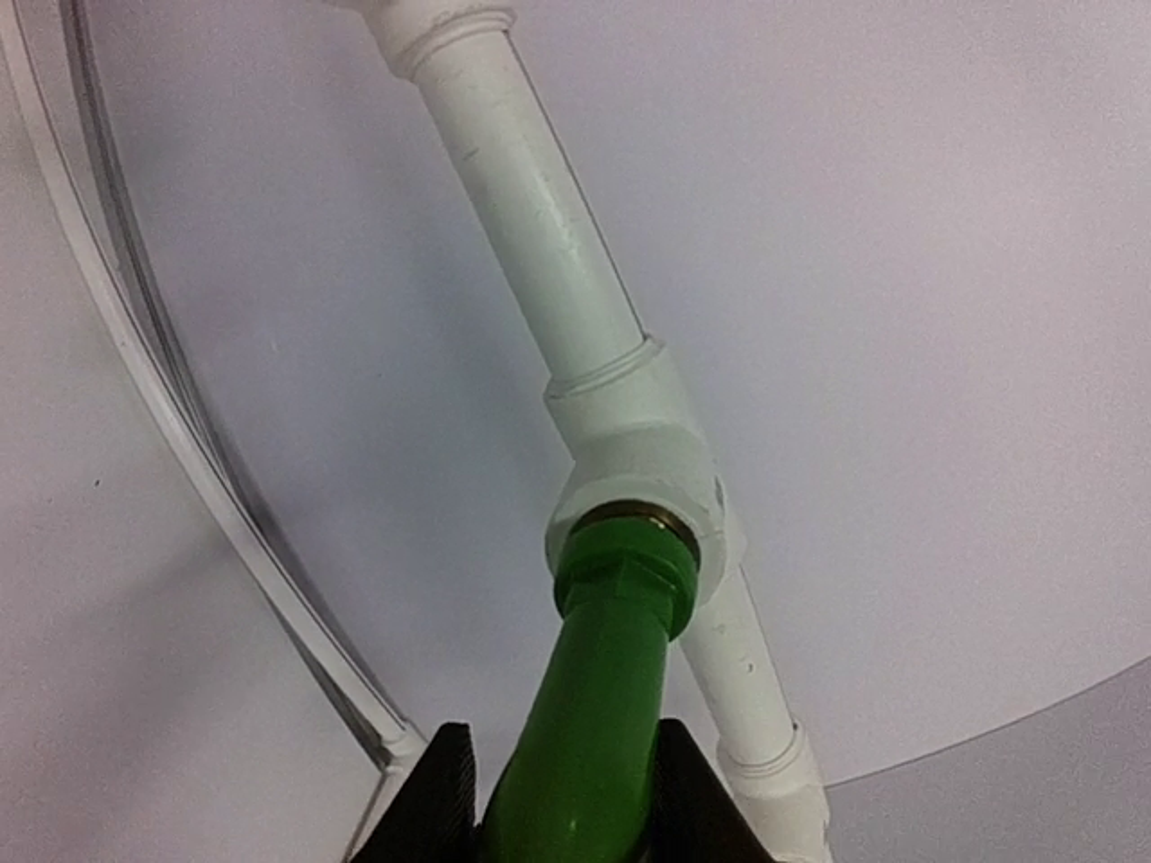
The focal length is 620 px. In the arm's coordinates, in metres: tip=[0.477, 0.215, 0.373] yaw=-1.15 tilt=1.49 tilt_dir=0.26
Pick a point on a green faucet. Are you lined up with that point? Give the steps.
Green faucet: at (603, 675)
Where the gripper would land if lowered straight down: left of the image
Gap right in the image ≈ -0.014 m, ignoring height (the point only appears right of the landing spot because of the viewpoint)
Gap up in the image ≈ 0.003 m
Image right, in the arm's axes = (cos(yaw), sin(yaw)) = (cos(-1.15), sin(-1.15)) = (0.408, -0.913)
Image up, in the arm's axes = (-sin(yaw), cos(yaw)) = (0.913, 0.408)
Move = gap right · image right + gap up · image up = -0.014 · (0.408, -0.913) + 0.003 · (0.913, 0.408) = (-0.003, 0.014) m
Goal = tip + move = (0.477, 0.215) + (-0.003, 0.014) = (0.474, 0.229) m
Distance to move = √((-0.003)² + 0.014²) = 0.014 m
Lined up (within 0.02 m)? 0.014 < 0.02, so yes
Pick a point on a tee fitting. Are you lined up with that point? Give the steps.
Tee fitting: at (639, 441)
Where the gripper would land if lowered straight down: left of the image
Gap right in the image ≈ -0.007 m, ignoring height (the point only appears right of the landing spot because of the viewpoint)
Gap up in the image ≈ 0.062 m
Image right, in the arm's axes = (cos(yaw), sin(yaw)) = (cos(-1.15), sin(-1.15)) = (0.408, -0.913)
Image up, in the arm's axes = (-sin(yaw), cos(yaw)) = (0.913, 0.408)
Move = gap right · image right + gap up · image up = -0.007 · (0.408, -0.913) + 0.062 · (0.913, 0.408) = (0.054, 0.032) m
Goal = tip + move = (0.477, 0.215) + (0.054, 0.032) = (0.531, 0.247) m
Distance to move = √(0.054² + 0.032²) = 0.063 m
Lined up (within 0.02 m)? 0.063 ≥ 0.02, so no
